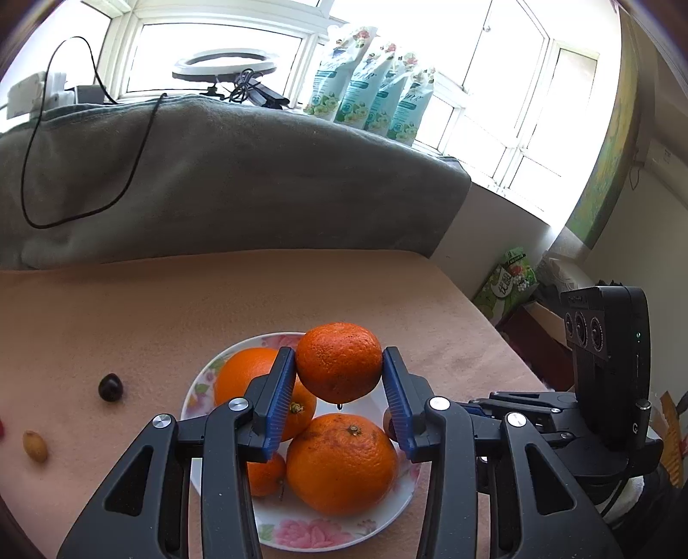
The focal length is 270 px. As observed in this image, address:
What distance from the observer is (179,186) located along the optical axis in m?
0.217

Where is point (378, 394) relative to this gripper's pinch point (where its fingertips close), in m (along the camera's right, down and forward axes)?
(0.034, 0.060, 0.084)

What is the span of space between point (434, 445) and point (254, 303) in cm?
24.8

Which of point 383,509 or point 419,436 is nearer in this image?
point 419,436

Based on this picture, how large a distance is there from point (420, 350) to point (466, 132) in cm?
142.2

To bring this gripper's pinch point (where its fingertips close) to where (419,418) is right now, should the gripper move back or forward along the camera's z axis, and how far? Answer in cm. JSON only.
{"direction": "back", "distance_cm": 5.7}

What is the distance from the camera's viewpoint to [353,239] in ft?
1.317

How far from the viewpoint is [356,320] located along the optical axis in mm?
311

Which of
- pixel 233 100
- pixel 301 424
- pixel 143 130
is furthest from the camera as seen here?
pixel 233 100

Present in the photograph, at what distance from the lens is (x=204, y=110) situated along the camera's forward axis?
19.5cm

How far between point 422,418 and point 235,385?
0.109 meters

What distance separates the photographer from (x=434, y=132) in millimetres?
1119

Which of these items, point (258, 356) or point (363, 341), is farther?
point (258, 356)

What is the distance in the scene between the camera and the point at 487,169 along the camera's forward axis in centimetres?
141.2

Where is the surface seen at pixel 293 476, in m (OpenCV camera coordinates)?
(-0.027, 0.113, 0.126)

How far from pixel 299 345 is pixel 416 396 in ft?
0.181

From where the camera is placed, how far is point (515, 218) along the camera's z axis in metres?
0.586

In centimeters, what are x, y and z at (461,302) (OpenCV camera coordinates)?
(20.6, 2.9, 41.4)

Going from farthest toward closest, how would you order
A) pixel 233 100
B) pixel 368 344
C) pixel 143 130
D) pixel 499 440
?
pixel 233 100, pixel 143 130, pixel 368 344, pixel 499 440

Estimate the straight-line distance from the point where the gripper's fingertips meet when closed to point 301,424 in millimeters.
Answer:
53

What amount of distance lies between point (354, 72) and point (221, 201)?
0.373m

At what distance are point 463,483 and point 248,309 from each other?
26.0cm

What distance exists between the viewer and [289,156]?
0.857 ft

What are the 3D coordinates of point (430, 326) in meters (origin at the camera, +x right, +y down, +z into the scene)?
(0.124, 0.055, 0.343)

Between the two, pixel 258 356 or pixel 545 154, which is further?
pixel 545 154

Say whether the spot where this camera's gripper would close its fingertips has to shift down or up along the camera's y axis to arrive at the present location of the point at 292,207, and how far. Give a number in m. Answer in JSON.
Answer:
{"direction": "up", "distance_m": 0.130}

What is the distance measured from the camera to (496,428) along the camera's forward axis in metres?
0.067
